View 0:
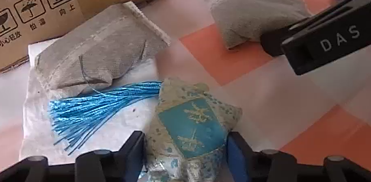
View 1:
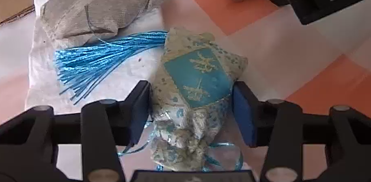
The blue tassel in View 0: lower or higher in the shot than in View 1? Lower.
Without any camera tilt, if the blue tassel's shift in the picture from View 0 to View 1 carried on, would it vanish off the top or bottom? Top.
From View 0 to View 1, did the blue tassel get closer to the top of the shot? Yes.
